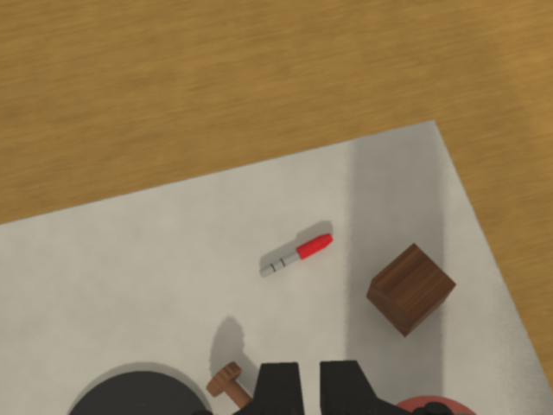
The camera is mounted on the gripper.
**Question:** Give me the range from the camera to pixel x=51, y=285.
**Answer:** Roughly 454 mm

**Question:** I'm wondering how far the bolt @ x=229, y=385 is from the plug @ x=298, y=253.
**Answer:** Roughly 100 mm

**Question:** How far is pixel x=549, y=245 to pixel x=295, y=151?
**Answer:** Roughly 577 mm

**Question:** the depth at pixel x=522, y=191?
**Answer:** Roughly 1435 mm

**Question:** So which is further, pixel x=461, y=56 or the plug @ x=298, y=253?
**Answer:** Pixel x=461, y=56

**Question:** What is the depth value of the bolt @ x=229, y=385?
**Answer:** Roughly 408 mm

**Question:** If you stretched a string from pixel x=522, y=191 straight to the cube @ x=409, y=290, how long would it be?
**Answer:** Roughly 1123 mm

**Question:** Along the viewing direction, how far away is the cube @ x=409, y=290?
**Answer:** Roughly 411 mm

